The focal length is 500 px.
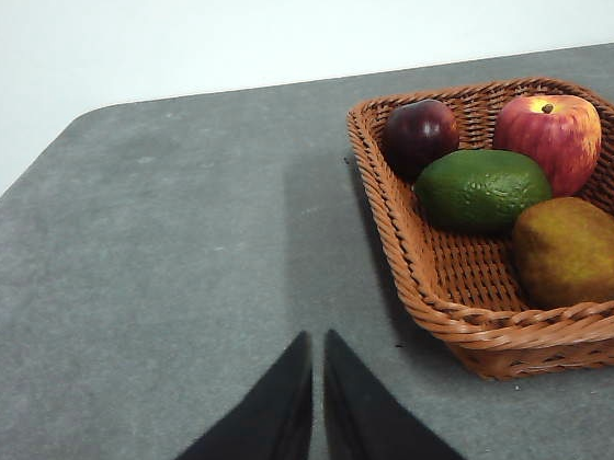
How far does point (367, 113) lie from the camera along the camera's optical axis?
0.42 meters

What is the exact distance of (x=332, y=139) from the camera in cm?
52.6

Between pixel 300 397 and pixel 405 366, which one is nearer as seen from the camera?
pixel 300 397

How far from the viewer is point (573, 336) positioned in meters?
0.19

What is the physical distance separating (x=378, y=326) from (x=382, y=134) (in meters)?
0.19

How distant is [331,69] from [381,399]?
0.67 m

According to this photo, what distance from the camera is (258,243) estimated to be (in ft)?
1.23

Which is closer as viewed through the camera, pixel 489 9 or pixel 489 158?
pixel 489 158

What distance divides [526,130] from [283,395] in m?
0.30

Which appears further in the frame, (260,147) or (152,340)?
(260,147)

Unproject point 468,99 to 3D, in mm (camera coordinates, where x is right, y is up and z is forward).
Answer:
(140, 113, 427)

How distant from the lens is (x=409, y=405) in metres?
0.24

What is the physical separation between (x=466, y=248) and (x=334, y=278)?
3.46 inches

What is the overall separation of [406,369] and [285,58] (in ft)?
1.75

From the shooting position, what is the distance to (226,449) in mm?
75

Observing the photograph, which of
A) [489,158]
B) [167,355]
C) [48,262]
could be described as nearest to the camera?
[167,355]

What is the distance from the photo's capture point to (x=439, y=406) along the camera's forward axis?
24.0 cm

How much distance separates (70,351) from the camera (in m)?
0.30

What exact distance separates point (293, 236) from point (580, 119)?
0.21 m

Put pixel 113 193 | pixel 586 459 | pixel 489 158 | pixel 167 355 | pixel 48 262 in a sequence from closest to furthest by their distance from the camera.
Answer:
pixel 586 459 → pixel 167 355 → pixel 489 158 → pixel 48 262 → pixel 113 193

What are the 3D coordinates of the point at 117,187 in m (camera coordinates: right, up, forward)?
(-0.181, 0.041, 0.483)

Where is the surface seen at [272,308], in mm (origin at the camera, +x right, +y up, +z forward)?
(-22, -49, 313)

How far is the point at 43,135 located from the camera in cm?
71.9
